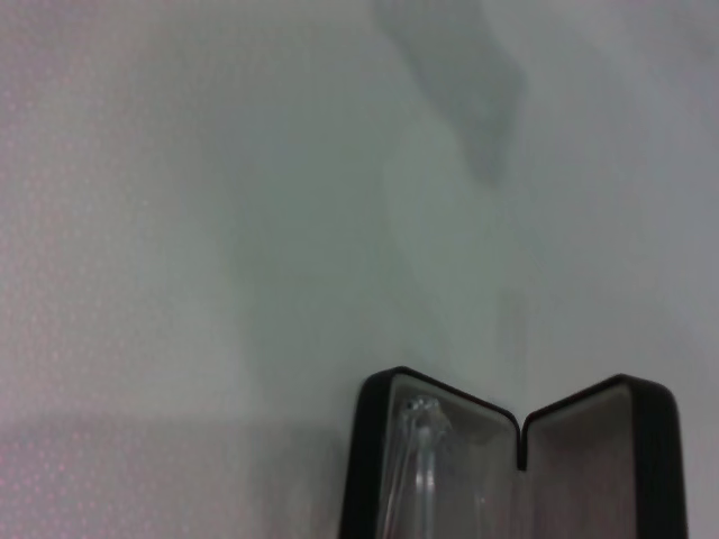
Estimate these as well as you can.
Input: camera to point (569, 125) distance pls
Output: 359 mm
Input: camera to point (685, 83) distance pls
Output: 482 mm
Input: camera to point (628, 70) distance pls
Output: 427 mm
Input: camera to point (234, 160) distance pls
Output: 210 mm
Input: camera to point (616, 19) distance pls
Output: 436 mm
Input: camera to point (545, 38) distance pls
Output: 369 mm
